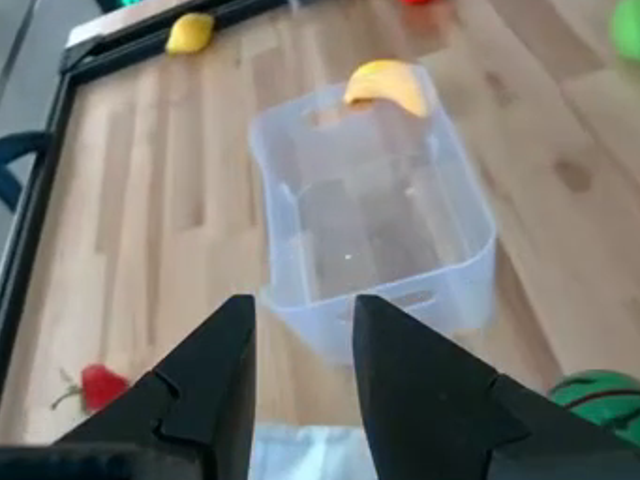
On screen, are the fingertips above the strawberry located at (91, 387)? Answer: Yes.
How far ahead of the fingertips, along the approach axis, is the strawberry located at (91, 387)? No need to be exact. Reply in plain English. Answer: The forward distance from the fingertips along the gripper's pointing direction to the strawberry located at (91, 387) is 0.29 m.
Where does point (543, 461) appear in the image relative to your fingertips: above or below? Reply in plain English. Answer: In the image, point (543, 461) is below the fingertips.
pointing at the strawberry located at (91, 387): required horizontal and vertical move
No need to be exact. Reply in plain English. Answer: The sideways and vertical offset from the gripper's axis to the strawberry located at (91, 387) is 0.14 m left and 0.22 m down.
